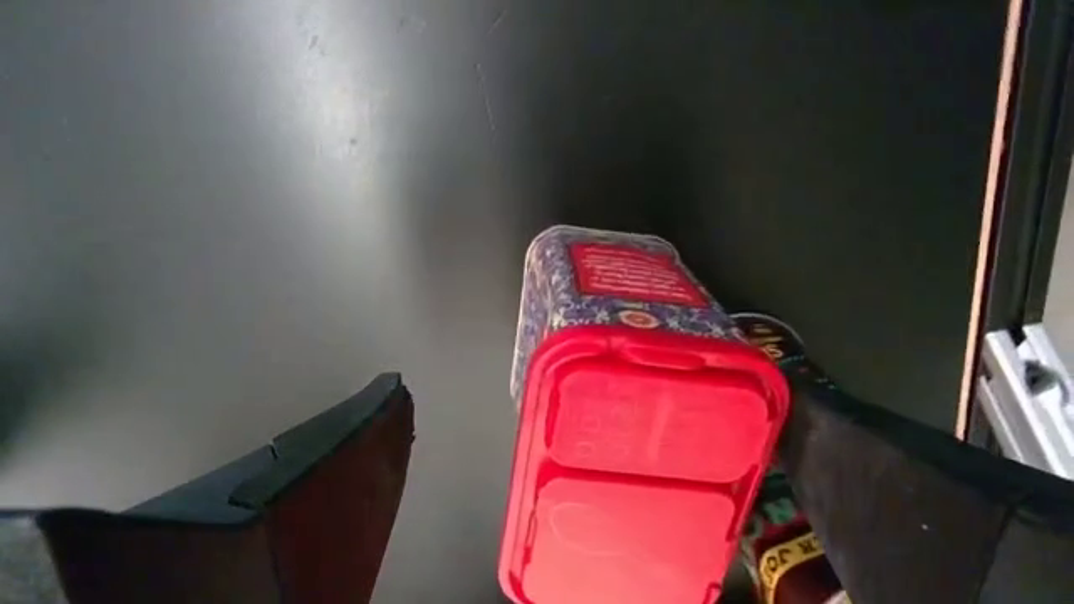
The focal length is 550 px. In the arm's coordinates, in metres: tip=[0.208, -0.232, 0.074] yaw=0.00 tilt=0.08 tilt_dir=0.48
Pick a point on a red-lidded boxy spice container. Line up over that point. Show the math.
Red-lidded boxy spice container: pixel (643, 453)
Spot straight below the gripper: (592, 401)
Gap right in the picture ≈ 0.007 m
Gap up in the picture ≈ -0.003 m
Picture right, in the arm's axes = (cos(yaw), sin(yaw)) = (cos(0.00), sin(0.00)) = (1.000, 0.000)
Picture up, in the arm's axes = (-sin(yaw), cos(yaw)) = (0.000, 1.000)
Move = gap right · picture right + gap up · picture up = 0.007 · (1.000, 0.000) + (-0.003) · (0.000, 1.000) = (0.007, -0.003) m
New position = tip + move = (0.208, -0.232) + (0.007, -0.003) = (0.215, -0.235) m
Distance to move = √(0.007² + (-0.003)²) = 0.008 m
Already lined up (within 0.02 m)? 0.008 < 0.02, so yes
